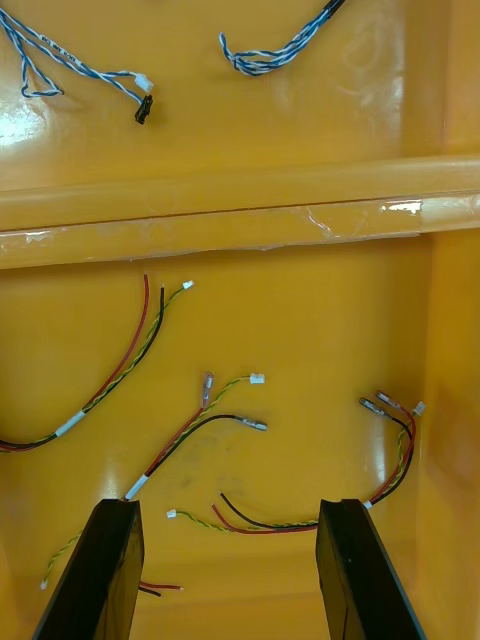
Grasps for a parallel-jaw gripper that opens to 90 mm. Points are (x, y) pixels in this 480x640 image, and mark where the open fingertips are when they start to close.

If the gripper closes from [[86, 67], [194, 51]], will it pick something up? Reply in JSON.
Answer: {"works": false, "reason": "misses"}

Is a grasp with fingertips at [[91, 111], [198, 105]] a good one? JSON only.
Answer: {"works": true}

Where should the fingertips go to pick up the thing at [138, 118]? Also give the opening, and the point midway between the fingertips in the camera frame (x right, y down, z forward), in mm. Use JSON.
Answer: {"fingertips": [[115, 110], [174, 105]], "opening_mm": 31, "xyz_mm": [-45, -112, 206]}

